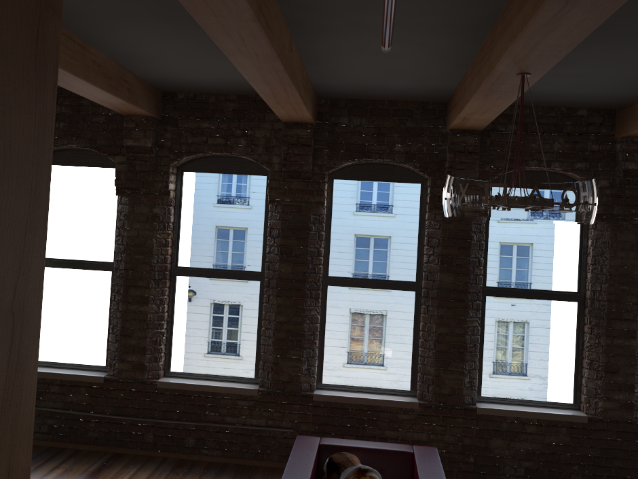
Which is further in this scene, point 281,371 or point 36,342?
point 281,371

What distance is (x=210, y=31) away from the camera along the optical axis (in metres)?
2.84

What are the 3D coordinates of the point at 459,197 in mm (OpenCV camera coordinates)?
(733, -220, 3133)

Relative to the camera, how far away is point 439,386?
547cm

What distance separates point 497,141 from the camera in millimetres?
5330

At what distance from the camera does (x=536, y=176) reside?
9.56 feet

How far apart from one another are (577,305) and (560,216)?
2.92 m

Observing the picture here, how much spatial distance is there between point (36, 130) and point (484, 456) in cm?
528

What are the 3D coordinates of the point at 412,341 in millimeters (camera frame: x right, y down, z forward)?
(868, 944, 5645)

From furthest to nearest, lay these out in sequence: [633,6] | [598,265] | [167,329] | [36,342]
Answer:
[167,329]
[598,265]
[633,6]
[36,342]

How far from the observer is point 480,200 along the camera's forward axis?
3018 mm

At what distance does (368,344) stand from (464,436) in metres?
1.16

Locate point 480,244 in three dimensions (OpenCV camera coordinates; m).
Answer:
(1.46, 0.05, 5.46)

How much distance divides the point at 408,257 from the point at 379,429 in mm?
1574

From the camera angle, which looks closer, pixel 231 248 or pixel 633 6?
pixel 633 6

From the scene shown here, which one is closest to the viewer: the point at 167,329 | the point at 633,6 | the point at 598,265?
the point at 633,6

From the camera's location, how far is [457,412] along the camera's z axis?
545 cm

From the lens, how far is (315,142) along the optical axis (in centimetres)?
547

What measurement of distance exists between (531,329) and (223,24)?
412 centimetres

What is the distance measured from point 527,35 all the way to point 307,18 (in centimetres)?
127

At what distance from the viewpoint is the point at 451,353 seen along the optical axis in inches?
214

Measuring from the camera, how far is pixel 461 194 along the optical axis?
312cm

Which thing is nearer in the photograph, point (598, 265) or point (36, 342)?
point (36, 342)
